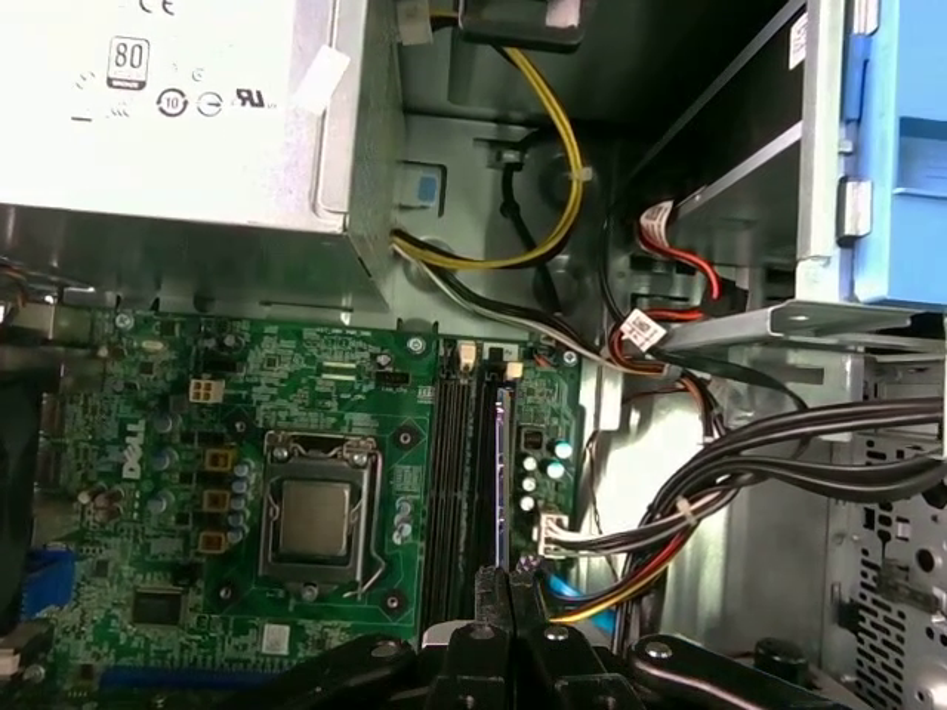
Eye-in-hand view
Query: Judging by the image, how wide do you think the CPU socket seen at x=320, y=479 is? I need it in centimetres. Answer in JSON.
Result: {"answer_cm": 4.9}
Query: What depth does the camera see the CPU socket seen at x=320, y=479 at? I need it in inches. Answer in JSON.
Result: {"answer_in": 10.4}
